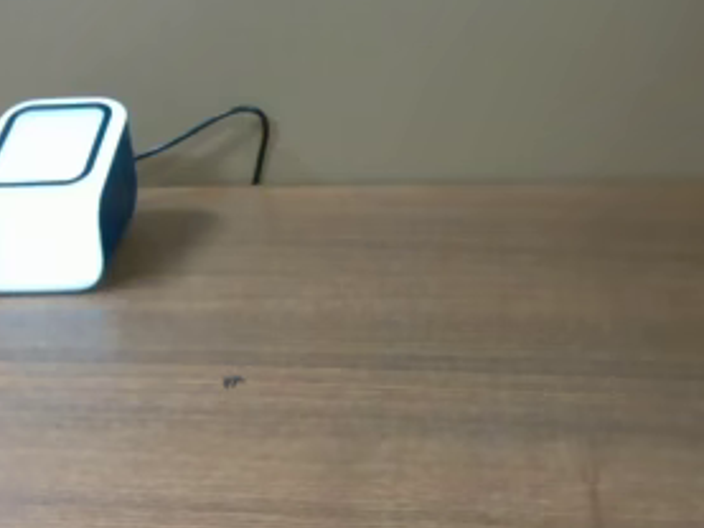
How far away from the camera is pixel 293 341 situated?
1.491 ft

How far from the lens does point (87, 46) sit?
607mm

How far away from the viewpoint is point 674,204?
57.2 cm

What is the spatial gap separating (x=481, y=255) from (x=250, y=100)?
8.52 inches

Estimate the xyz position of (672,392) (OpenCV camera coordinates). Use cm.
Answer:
(15.5, 6.2, 39.8)

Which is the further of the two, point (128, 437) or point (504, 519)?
point (128, 437)

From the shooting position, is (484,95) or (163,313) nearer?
(163,313)

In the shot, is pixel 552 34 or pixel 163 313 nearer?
pixel 163 313

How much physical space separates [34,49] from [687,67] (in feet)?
1.568

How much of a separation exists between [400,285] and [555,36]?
0.218 metres

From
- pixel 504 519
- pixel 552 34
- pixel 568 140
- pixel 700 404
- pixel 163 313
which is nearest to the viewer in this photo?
pixel 504 519

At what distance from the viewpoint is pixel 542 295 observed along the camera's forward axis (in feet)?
1.576

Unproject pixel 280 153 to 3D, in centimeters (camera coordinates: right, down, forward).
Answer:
(-5.4, -8.6, 63.5)

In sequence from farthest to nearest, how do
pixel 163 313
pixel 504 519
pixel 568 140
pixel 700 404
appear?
pixel 568 140
pixel 163 313
pixel 700 404
pixel 504 519

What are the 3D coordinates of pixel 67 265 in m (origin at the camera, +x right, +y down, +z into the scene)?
(-0.171, 0.000, 0.504)

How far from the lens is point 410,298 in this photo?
0.486m

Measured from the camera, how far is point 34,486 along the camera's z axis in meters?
0.371

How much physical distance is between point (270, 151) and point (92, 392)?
0.873 feet

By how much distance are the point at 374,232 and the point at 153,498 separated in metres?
0.255

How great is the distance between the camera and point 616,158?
0.610 metres

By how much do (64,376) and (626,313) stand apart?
0.305 metres

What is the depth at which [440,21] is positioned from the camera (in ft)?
1.871

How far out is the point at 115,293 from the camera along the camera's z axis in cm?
51.4
